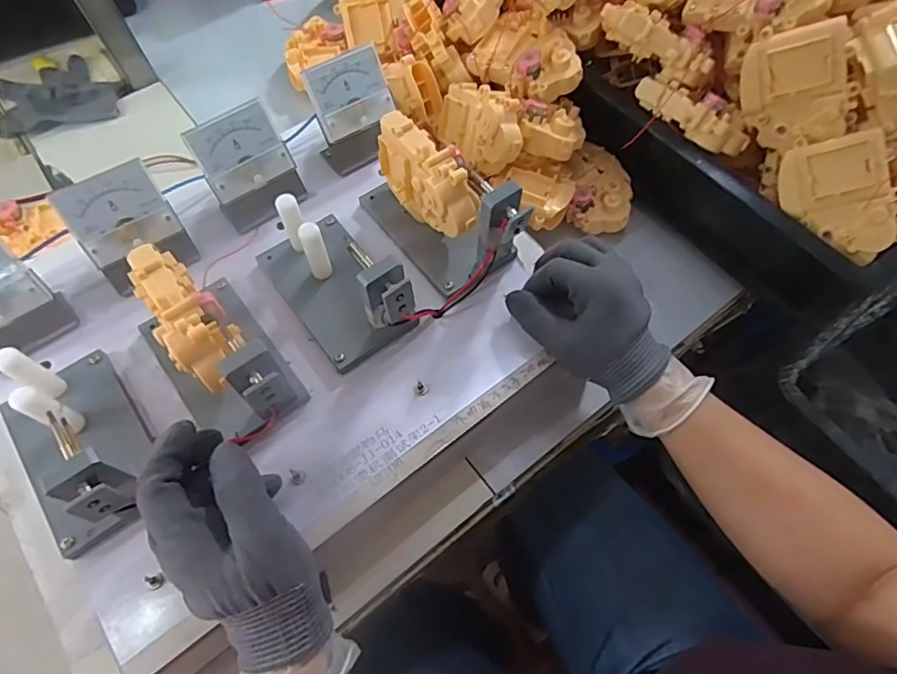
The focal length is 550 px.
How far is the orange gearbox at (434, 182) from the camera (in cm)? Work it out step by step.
Opposite edges: (380, 118), (466, 230)
Real size ≈ 10.4 cm
Apparent size = √((466 - 380)² + (230 - 118)²) = 141 px
Depth = focal length · real size / apparent size = 550 · 10.4 / 141 = 40.6 cm
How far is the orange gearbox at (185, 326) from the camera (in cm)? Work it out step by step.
Opposite edges: (127, 261), (223, 378)
Real size ≈ 9.0 cm
Apparent size = √((223 - 127)² + (378 - 261)²) = 151 px
Depth = focal length · real size / apparent size = 550 · 9.0 / 151 = 32.8 cm
